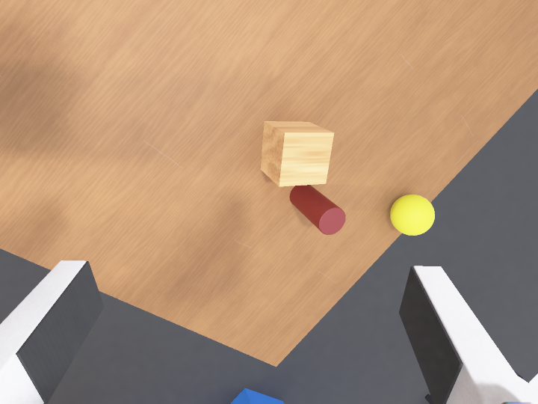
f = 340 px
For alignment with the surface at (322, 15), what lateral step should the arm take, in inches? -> right 2 in
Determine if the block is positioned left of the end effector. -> no
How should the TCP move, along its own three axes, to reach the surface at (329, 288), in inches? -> right 3 in, then down 11 in, then forward 12 in
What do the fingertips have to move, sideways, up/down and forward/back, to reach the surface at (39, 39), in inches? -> left 7 in, then up 2 in, then forward 8 in
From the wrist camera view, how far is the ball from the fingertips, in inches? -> 15 in
